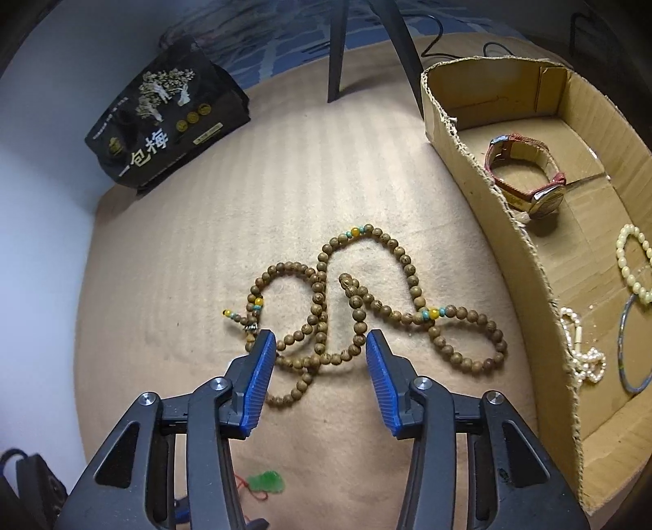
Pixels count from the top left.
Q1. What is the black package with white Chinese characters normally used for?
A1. It is normally used to hold and store a packaged product such as food.

Q2. Compared to the cardboard box at (x=526, y=261), how much farther from the lens is the watch at (x=526, y=175)? Give it in centimeters.
A2. About 4.9 cm further away.

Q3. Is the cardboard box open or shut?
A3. Open at the top

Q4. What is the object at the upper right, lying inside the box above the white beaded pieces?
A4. Watch

